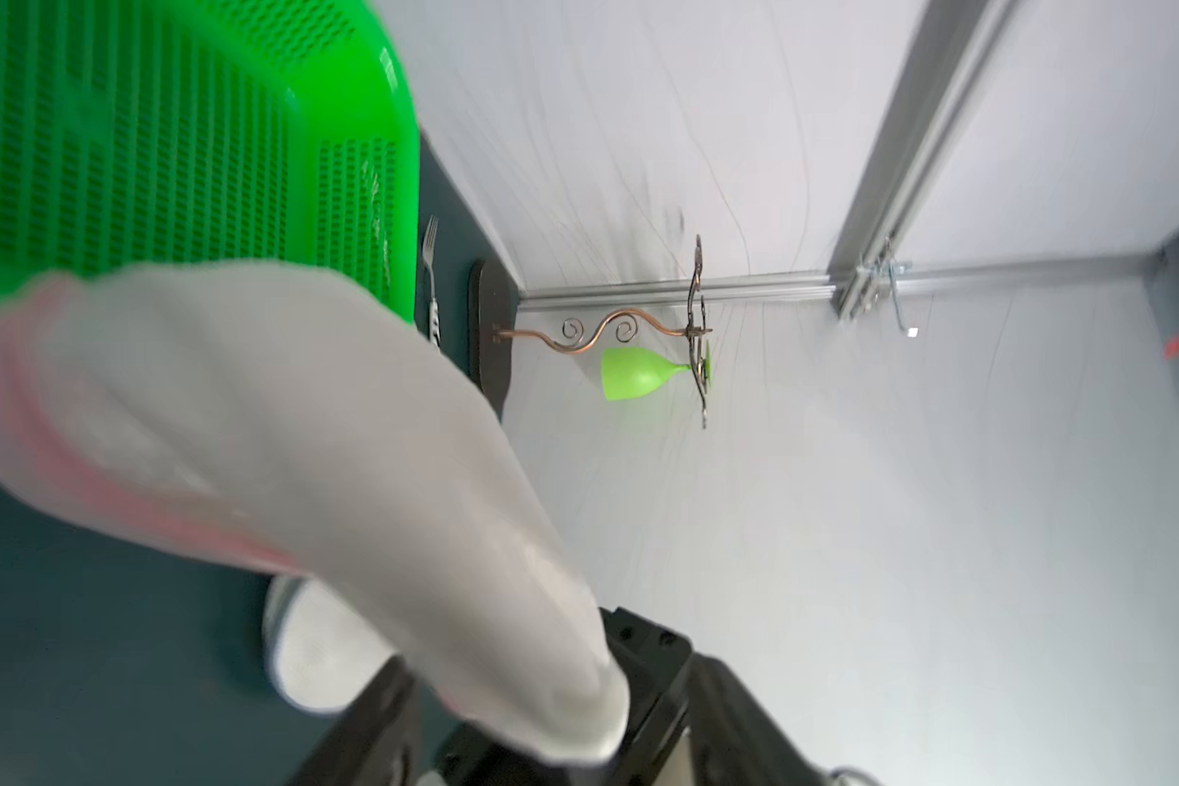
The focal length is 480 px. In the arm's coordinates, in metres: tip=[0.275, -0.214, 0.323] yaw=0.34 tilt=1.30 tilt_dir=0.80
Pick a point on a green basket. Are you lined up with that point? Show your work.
Green basket: pixel (93, 135)
Going straight down, the gripper lands: left of the picture
Error right in the picture ~ 0.096 m
Error up in the picture ~ 0.194 m
Picture right, in the arm's axes = (cos(yaw), sin(yaw)) = (cos(0.34), sin(0.34)) = (0.943, 0.333)
Picture up, in the arm's axes = (-sin(yaw), cos(yaw)) = (-0.333, 0.943)
Move = error right * picture right + error up * picture up = 0.096 * (0.943, 0.333) + 0.194 * (-0.333, 0.943) = (0.026, 0.215) m
New position = tip + move = (0.275, -0.214) + (0.026, 0.215) = (0.301, 0.001) m
Length of the move = sqrt(0.026**2 + 0.215**2) = 0.217 m
Lined up (within 0.02 m)? 0.217 >= 0.02, so no
